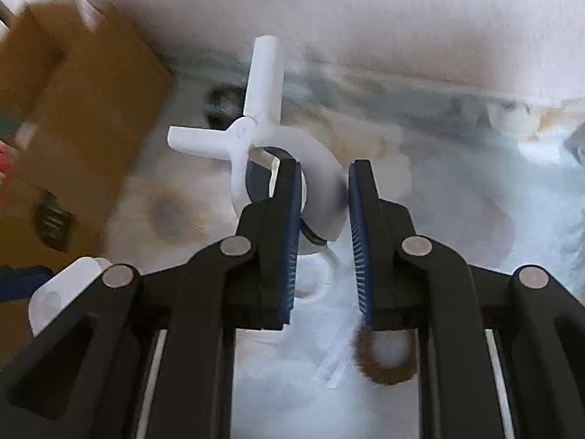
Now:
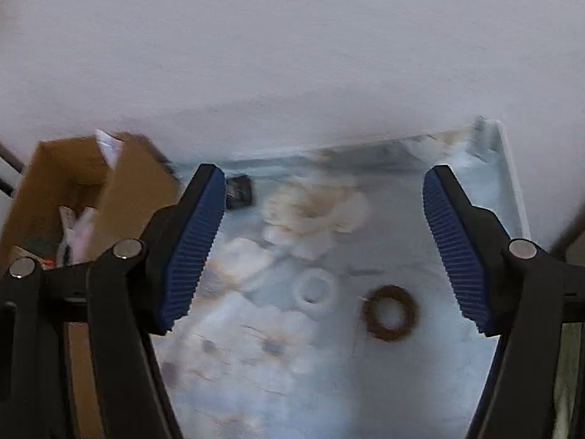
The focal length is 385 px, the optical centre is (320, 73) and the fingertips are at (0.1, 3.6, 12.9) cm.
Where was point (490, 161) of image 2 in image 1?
out of view
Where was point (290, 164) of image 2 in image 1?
[317, 88]
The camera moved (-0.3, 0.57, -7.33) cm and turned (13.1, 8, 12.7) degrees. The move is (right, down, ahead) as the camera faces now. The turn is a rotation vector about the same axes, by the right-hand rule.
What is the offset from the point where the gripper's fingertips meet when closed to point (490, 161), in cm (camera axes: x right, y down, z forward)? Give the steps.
Same point in image 1: out of view, so can't triangulate
Depth by eye ≈ 30.8 cm
Right of the camera ≈ 15.0 cm
Down from the camera ≈ 7.7 cm
From the fingertips = (right, down, depth) - fingertips = (15.0, 7.7, 30.8) - (0.1, 3.6, 12.9) = (14.9, 4.1, 17.9) cm
Would the fingertips close on that exact spot? no
